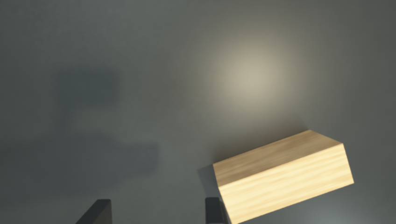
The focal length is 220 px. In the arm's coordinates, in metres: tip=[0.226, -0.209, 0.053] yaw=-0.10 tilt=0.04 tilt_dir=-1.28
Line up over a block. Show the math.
Block: pixel (281, 174)
Going straight down, the gripper lands at: (178, 142)
Error right in the image ≈ 0.098 m
Error up in the image ≈ -0.016 m
Image right, in the arm's axes = (cos(yaw), sin(yaw)) = (cos(-0.10), sin(-0.10)) = (0.995, -0.100)
Image up, in the arm's axes = (-sin(yaw), cos(yaw)) = (0.100, 0.995)
Move = error right × image right + error up × image up = 0.098 × (0.995, -0.100) + (-0.016) × (0.100, 0.995) = (0.096, -0.026) m
Target = tip + move = (0.226, -0.209) + (0.096, -0.026) = (0.322, -0.235) m
Length of the move = √(0.096² + (-0.026)²) = 0.099 m
Lined up before moving (within 0.02 m)? 0.099 ≥ 0.02, so no
